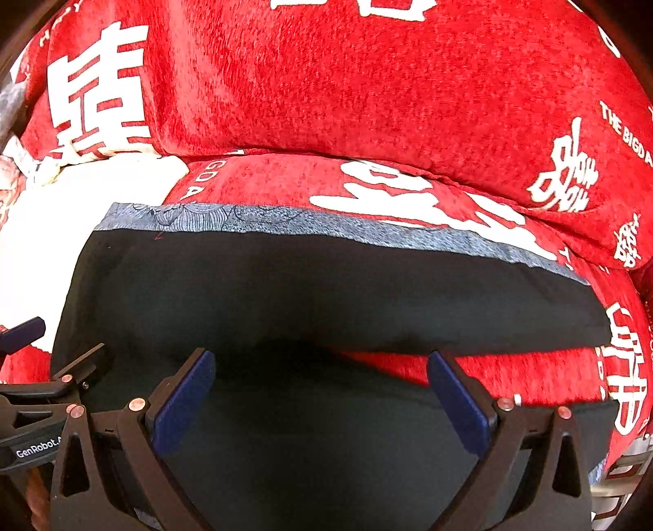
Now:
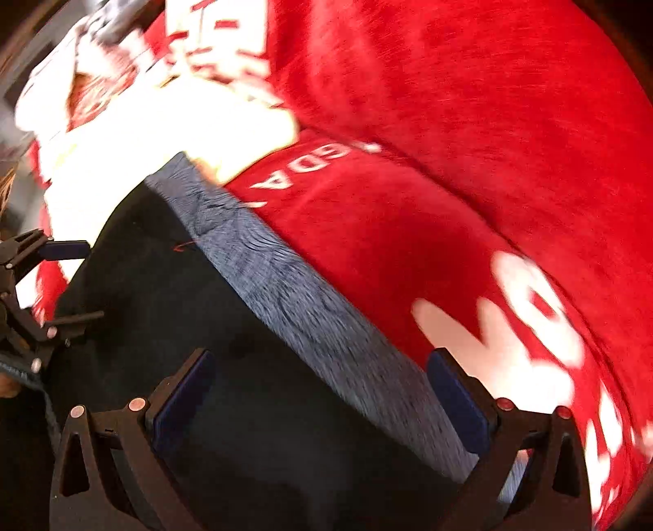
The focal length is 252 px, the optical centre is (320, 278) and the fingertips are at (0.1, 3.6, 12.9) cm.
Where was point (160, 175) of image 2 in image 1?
[107, 220]
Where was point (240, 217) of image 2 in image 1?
[188, 207]
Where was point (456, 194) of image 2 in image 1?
[302, 152]
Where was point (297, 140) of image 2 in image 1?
[189, 170]
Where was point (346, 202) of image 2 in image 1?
[243, 179]
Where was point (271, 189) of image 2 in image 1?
[194, 194]
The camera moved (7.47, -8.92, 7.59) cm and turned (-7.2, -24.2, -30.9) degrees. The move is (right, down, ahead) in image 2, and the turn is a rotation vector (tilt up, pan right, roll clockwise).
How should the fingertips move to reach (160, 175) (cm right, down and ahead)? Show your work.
In image 1: (107, 220)
Lens distortion: too large to triangulate
Estimated depth ≈ 19.0 cm
Right of the camera ≈ -15.2 cm
Down from the camera ≈ -9.8 cm
From the fingertips = (right, down, depth) - fingertips = (-15.2, -9.8, 19.0) - (0.1, 3.6, 12.9) = (-15.3, -13.4, 6.1) cm
Would the fingertips close on that exact spot? no
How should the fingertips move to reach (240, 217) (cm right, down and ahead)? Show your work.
In image 1: (188, 207)
Lens distortion: too large to triangulate
Estimated depth ≈ 15.4 cm
Right of the camera ≈ -5.2 cm
Down from the camera ≈ -3.9 cm
From the fingertips = (right, down, depth) - fingertips = (-5.2, -3.9, 15.4) - (0.1, 3.6, 12.9) = (-5.3, -7.5, 2.5) cm
Would the fingertips close on that exact spot? no
